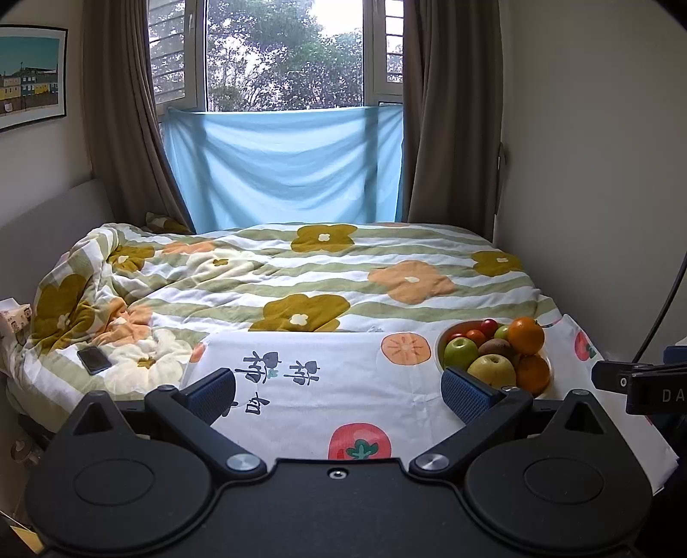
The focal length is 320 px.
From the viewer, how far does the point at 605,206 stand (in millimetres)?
752

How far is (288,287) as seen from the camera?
3.419 feet

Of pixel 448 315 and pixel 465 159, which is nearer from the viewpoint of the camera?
pixel 448 315

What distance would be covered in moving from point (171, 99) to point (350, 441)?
182.5 centimetres

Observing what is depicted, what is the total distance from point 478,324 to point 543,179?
3.267 feet

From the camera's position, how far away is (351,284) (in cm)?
103.2

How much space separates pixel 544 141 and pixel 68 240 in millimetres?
2098

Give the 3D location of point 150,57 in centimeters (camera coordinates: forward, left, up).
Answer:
(115.3, 103.3, 132.2)

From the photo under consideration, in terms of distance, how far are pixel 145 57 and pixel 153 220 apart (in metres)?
0.940

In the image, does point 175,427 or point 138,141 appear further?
point 138,141

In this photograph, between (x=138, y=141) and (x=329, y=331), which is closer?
(x=329, y=331)

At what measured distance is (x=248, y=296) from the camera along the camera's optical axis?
1005mm

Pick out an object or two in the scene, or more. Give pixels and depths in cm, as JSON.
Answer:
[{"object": "flowered quilt", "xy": [301, 275], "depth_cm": 110.5}, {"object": "cloth", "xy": [326, 386], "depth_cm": 44.4}, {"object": "blue sheet", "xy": [284, 168], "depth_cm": 159.1}, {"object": "phone", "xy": [93, 359], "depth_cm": 70.9}, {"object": "bowl", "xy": [439, 349], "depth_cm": 46.4}]

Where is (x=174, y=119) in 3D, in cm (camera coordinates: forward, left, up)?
(136.8, 88.3, 96.1)

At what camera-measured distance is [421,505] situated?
49 mm

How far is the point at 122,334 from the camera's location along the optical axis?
2.696ft

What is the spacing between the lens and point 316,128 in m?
1.495

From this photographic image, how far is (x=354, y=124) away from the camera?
1.497 meters
